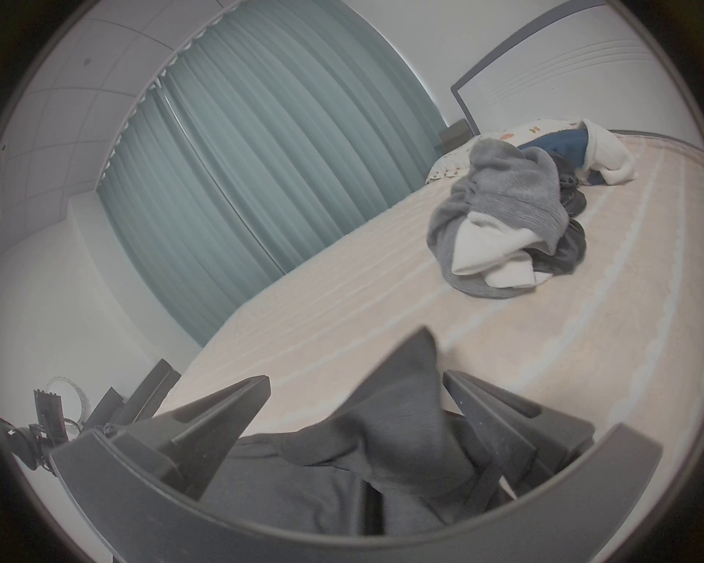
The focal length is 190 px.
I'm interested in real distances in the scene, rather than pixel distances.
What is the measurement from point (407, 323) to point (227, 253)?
5.648 feet

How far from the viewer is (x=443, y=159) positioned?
796mm

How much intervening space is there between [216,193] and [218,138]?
1.468 feet

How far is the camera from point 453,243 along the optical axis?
223 mm

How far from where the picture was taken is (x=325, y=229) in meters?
1.410

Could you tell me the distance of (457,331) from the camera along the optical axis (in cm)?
17.8

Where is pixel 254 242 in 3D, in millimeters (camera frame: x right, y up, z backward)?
(-795, 320, -1438)

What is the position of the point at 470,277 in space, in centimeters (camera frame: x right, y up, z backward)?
(13.5, 0.5, -19.5)

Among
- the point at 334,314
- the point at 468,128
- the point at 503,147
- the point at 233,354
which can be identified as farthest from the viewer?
the point at 468,128

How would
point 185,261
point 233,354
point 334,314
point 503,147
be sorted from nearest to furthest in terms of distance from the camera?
point 503,147 → point 334,314 → point 233,354 → point 185,261

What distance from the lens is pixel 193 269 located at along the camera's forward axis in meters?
1.534

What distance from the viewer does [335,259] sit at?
2.452 feet

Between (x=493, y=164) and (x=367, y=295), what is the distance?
0.284m

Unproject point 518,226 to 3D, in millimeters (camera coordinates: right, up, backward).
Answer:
(152, 50, -134)

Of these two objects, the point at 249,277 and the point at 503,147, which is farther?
the point at 249,277

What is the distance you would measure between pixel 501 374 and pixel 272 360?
0.370 meters

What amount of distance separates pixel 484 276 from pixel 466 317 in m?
0.050

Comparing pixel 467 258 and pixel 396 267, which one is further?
pixel 396 267

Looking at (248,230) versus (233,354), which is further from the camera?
(248,230)

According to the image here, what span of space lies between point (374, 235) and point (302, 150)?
98.3cm

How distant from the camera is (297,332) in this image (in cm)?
39.3

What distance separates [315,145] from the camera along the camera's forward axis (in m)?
1.148

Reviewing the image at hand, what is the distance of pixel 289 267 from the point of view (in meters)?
1.541
